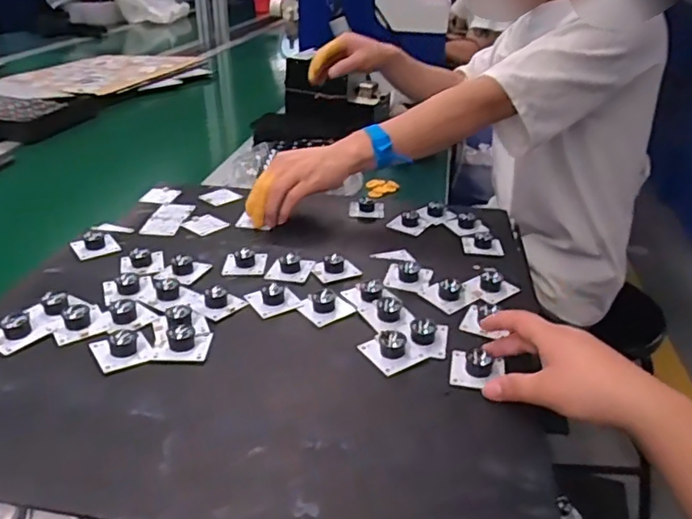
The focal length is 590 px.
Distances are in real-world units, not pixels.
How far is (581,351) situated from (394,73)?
729 millimetres

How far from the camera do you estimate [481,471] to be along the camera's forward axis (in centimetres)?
38.9

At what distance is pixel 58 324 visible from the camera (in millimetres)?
504

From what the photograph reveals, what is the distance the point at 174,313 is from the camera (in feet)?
1.665

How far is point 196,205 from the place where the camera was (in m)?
0.780

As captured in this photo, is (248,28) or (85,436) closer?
(85,436)

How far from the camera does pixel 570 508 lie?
0.933 metres

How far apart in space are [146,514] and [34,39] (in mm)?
2681

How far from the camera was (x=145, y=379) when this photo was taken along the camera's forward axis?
447mm

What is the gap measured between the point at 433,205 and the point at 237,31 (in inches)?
66.14

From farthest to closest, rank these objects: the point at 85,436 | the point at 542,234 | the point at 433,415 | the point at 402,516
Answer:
the point at 542,234, the point at 433,415, the point at 85,436, the point at 402,516

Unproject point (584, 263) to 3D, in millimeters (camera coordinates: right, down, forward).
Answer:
(403, 6, 1000)

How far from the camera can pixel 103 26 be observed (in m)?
2.548

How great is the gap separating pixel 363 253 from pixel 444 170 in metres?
0.452

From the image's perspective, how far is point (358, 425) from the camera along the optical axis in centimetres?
42.0

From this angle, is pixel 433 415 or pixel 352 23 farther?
pixel 352 23

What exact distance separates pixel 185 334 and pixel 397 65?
69.4 centimetres

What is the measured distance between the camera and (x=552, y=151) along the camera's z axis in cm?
93.8

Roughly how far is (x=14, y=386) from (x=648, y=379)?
44.8 cm

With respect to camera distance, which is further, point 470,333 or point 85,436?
point 470,333

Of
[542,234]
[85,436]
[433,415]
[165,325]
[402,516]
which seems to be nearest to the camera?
[402,516]

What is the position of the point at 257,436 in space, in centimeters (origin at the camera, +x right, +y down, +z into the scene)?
(-6.0, 12.0, 40.2)

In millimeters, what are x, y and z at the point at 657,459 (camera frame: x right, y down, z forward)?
(194, 125, 368)
